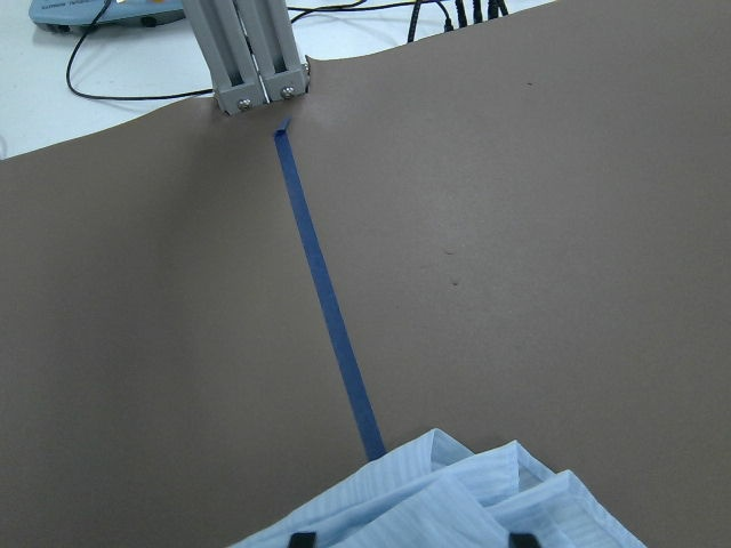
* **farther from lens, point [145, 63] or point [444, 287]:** point [145, 63]
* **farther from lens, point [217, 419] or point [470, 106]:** point [470, 106]
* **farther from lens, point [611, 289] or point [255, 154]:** point [255, 154]
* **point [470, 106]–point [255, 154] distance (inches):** 6
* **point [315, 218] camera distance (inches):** 13
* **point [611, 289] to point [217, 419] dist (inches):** 9
